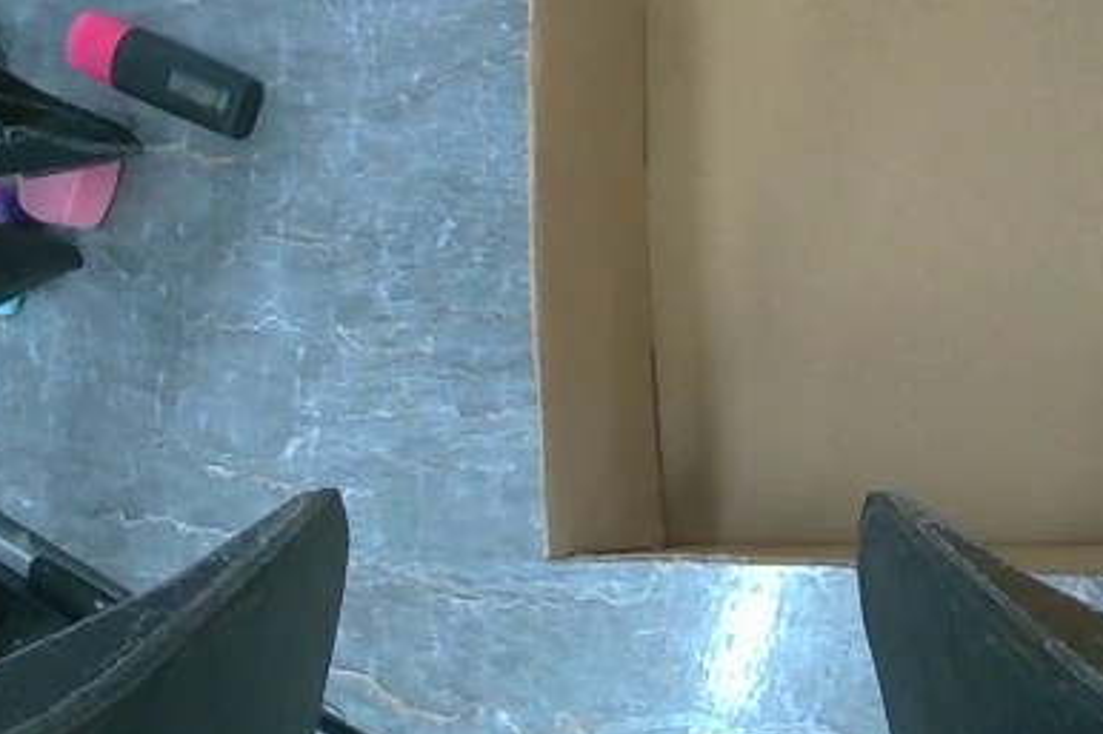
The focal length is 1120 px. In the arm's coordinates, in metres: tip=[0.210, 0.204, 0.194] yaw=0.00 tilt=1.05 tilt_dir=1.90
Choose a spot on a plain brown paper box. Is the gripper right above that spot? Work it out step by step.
Plain brown paper box: pixel (1035, 47)
Where the gripper would land: (926, 495)
Gap right in the image ≈ 0.033 m
Gap up in the image ≈ 0.119 m
Image right, in the arm's axes = (cos(yaw), sin(yaw)) = (cos(0.00), sin(0.00)) = (1.000, 0.000)
Image up, in the arm's axes = (-sin(yaw), cos(yaw)) = (0.000, 1.000)
Move = gap right × image right + gap up × image up = 0.033 × (1.000, 0.000) + 0.119 × (0.000, 1.000) = (0.033, 0.119) m
Goal = tip + move = (0.210, 0.204) + (0.033, 0.119) = (0.243, 0.323) m
Distance to move = √(0.033² + 0.119²) = 0.123 m
Lined up (within 0.02 m)? 0.123 ≥ 0.02, so no
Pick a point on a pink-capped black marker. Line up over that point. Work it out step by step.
Pink-capped black marker: pixel (115, 52)
Where the gripper would land: (926, 495)
Gap right in the image ≈ -0.316 m
Gap up in the image ≈ 0.178 m
Image right, in the arm's axes = (cos(yaw), sin(yaw)) = (cos(0.00), sin(0.00)) = (1.000, 0.000)
Image up, in the arm's axes = (-sin(yaw), cos(yaw)) = (0.000, 1.000)
Move = gap right × image right + gap up × image up = -0.316 × (1.000, 0.000) + 0.178 × (0.000, 1.000) = (-0.316, 0.178) m
Goal = tip + move = (0.210, 0.204) + (-0.316, 0.178) = (-0.106, 0.382) m
Distance to move = √((-0.316)² + 0.178²) = 0.363 m
Lined up to begin with (within 0.02 m)? 0.363 ≥ 0.02, so no
